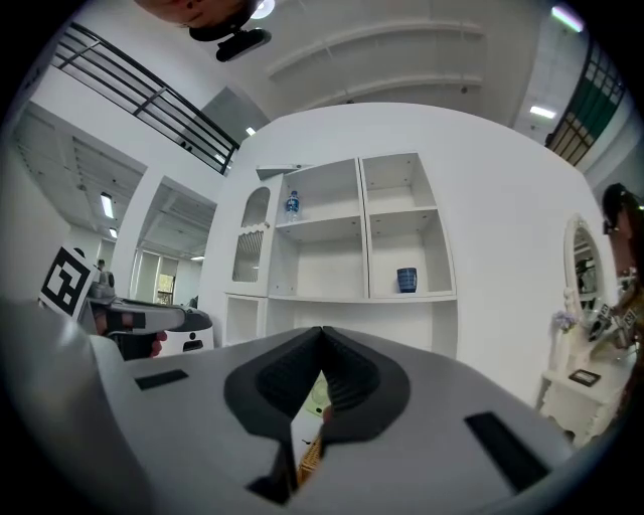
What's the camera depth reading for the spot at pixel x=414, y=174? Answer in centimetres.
64.0
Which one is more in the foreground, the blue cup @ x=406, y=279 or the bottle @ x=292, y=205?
blue cup
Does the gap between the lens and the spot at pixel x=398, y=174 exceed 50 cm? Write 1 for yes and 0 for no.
1
